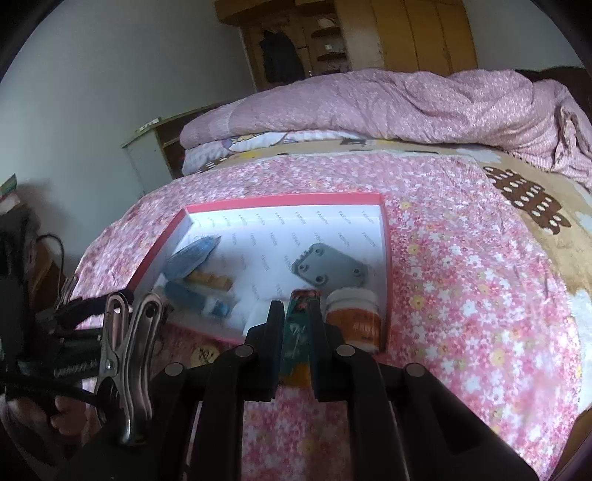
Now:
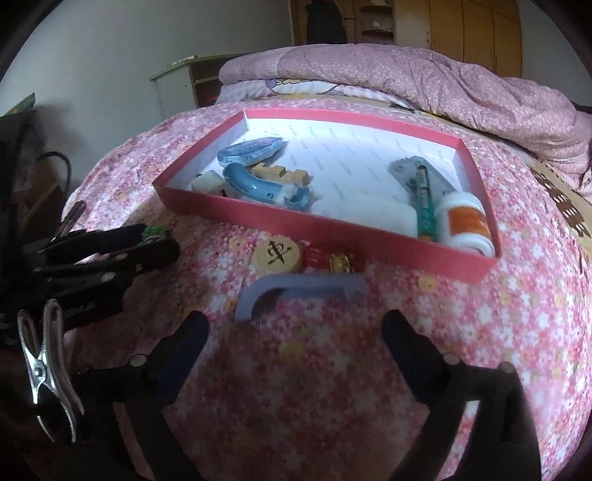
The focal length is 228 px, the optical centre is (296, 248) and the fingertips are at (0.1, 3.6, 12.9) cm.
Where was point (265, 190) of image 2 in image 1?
[197, 301]
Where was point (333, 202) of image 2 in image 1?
[250, 303]
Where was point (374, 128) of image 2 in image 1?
[297, 205]
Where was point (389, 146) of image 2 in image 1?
[312, 221]
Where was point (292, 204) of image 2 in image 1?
[213, 315]
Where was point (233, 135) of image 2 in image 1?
[179, 234]
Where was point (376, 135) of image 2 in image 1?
[299, 212]
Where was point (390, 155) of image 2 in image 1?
[309, 235]
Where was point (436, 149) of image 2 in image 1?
[359, 210]
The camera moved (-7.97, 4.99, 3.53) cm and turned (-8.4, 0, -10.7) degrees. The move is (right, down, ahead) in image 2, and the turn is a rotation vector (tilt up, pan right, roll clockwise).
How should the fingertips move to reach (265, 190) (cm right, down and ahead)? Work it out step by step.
Same point in image 1: (197, 301)
Lens distortion: too large to triangulate
Estimated depth ≈ 17.9 cm
Right of the camera ≈ -2.5 cm
Down from the camera ≈ -4.7 cm
From the fingertips = (right, down, depth) − fingertips = (-2.5, -4.7, 17.9) − (0.1, 3.6, 12.9) = (-2.6, -8.3, 5.0) cm
Between the fingers? no
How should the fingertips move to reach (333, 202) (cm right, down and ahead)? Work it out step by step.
Same point in image 1: (250, 303)
Lens distortion: small
Without the rotation = (250, 303) rotated by (8.4, 0, 10.7) degrees = (245, 260)
Disparity in x = 245 − 333 = -88 px
Pixels from centre = 245 − 296 = -51 px
Depth = (focal length × move right − pixels from centre × move ahead) / disparity = (228 × (-7.97) − (-51) × 3.53) / (-88) = (-1817.16 − (-180.03)) / (-88) = -1637.13 / (-88) = 18.6 cm
Right of the camera ≈ 3.1 cm
Down from the camera ≈ -3.9 cm
From the fingertips = (right, down, depth) − fingertips = (3.1, -3.9, 18.6) − (0.1, 3.6, 12.9) = (3.0, -7.5, 5.7) cm
Between the fingers? no
